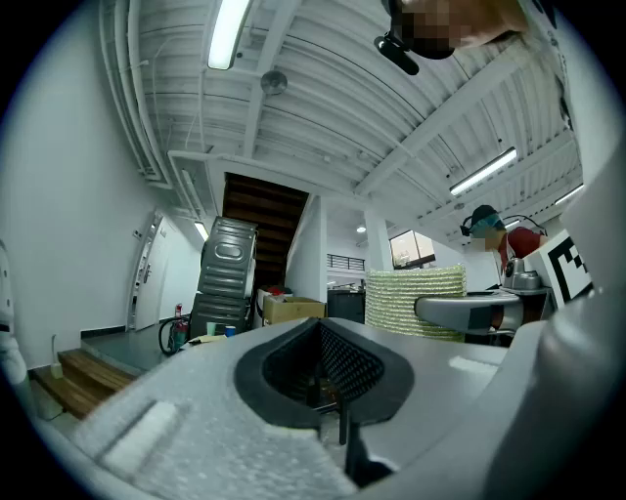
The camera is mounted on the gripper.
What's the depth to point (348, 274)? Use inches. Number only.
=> 193.1
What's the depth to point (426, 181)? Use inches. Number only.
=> 77.3
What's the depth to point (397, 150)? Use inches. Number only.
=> 59.0
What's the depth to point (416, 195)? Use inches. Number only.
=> 91.5
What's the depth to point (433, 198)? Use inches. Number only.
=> 90.0
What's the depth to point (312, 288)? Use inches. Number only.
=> 72.0
